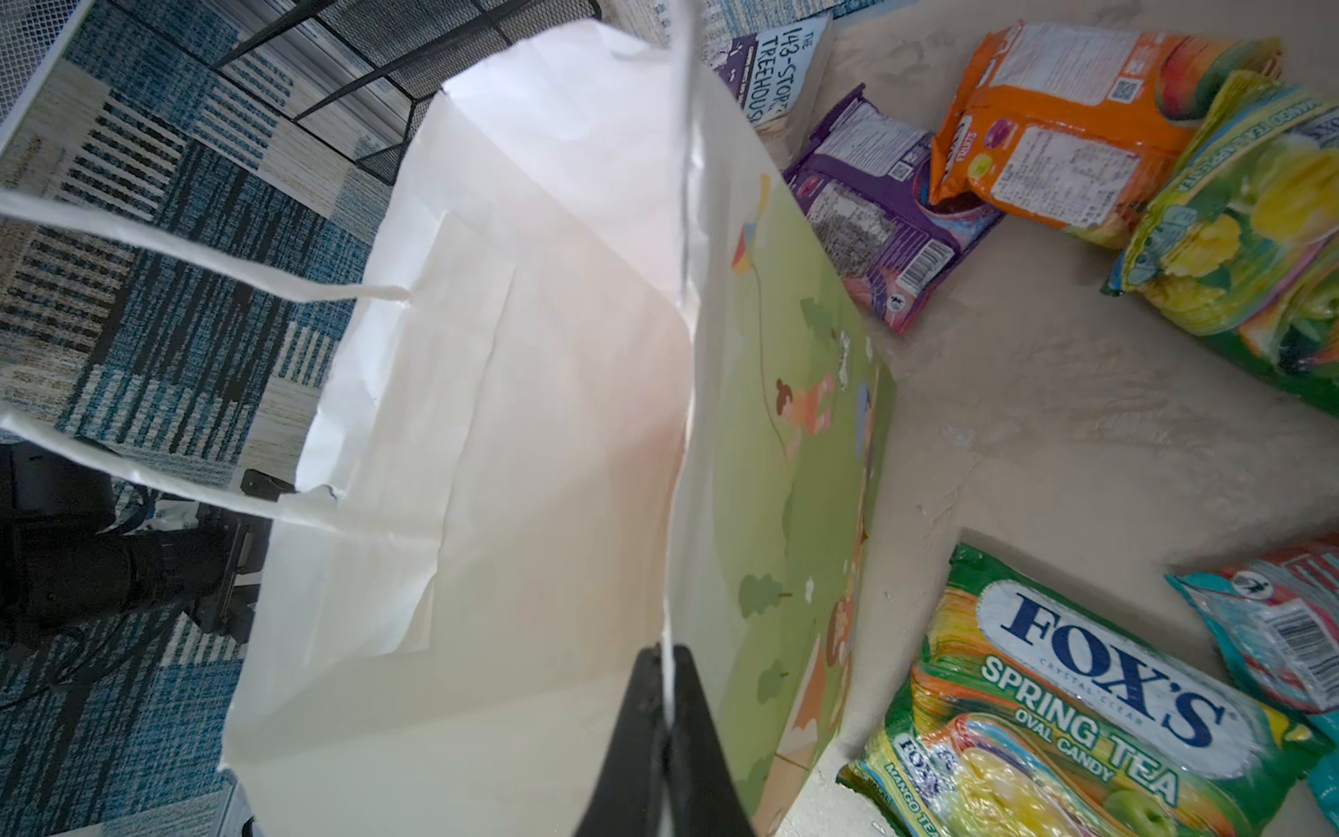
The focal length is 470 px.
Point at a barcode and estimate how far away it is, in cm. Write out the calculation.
Position in the image: (936, 254)
Edge pixels: (906, 287), (944, 244)
Apparent size = √((944 - 906)² + (287 - 244)²) = 57 px
Physical size ≈ 3.5 cm
Depth = focal length × physical size / apparent size = 470 × 3.5 / 57 = 28.9 cm
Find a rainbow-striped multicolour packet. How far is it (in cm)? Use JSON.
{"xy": [1048, 730], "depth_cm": 21.5}
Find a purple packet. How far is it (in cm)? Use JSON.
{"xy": [895, 242], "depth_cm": 31.5}
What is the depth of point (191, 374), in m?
0.534
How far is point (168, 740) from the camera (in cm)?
52.9
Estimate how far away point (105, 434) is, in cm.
48.2
